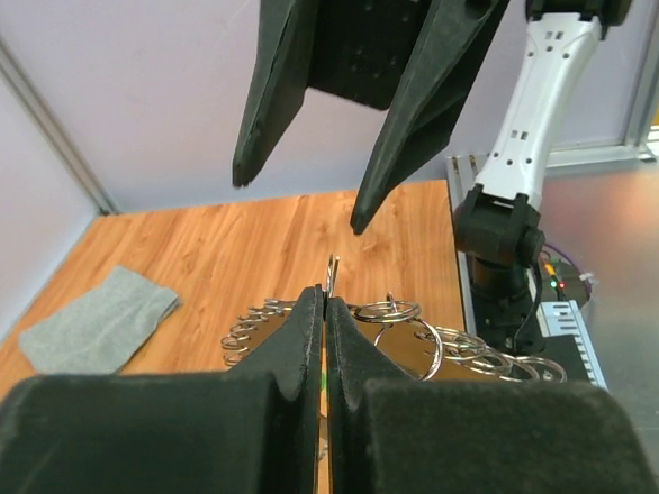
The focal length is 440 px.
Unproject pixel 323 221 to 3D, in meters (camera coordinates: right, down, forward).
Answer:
(-0.011, -0.043, 0.742)

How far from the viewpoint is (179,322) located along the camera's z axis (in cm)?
64.0

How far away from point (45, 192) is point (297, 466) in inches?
37.02

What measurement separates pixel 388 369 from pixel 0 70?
0.94 metres

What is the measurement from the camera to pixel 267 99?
145 millimetres

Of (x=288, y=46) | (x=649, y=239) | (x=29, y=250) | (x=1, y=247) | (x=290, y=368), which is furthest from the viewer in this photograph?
(x=29, y=250)

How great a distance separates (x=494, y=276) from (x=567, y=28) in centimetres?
26.6

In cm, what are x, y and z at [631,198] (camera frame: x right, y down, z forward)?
(43.8, -7.1, 63.3)

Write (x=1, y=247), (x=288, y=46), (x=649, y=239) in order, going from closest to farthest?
(x=288, y=46), (x=649, y=239), (x=1, y=247)

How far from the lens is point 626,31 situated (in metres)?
0.61

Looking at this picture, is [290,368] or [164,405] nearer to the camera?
[164,405]

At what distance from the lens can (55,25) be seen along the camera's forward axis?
2.319 feet

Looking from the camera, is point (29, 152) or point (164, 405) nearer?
point (164, 405)

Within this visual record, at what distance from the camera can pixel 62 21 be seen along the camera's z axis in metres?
0.70

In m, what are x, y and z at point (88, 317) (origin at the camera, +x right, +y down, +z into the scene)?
(-0.366, 0.107, 0.658)

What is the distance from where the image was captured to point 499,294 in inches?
20.70

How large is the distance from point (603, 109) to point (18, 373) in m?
0.98

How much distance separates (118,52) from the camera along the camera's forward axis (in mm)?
727

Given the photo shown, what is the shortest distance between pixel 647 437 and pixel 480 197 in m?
0.27

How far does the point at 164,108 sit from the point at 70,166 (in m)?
0.26

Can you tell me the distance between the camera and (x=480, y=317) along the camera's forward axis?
531mm

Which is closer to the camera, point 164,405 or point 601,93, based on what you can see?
point 164,405

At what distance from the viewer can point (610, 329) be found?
49.2cm
